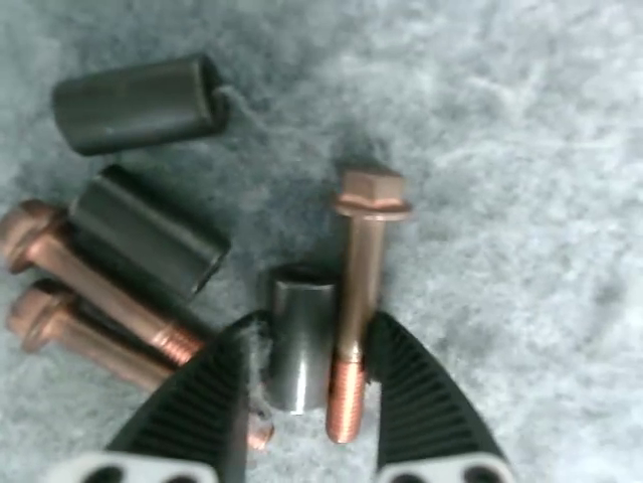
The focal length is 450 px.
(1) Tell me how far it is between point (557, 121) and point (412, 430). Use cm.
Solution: 7.6cm.
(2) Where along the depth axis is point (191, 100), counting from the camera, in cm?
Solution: 9.6cm.
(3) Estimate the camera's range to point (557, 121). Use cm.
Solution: 10.6cm.
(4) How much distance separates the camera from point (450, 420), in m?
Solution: 0.087m.
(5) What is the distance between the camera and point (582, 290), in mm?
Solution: 115mm.
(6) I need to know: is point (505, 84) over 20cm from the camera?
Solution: No.
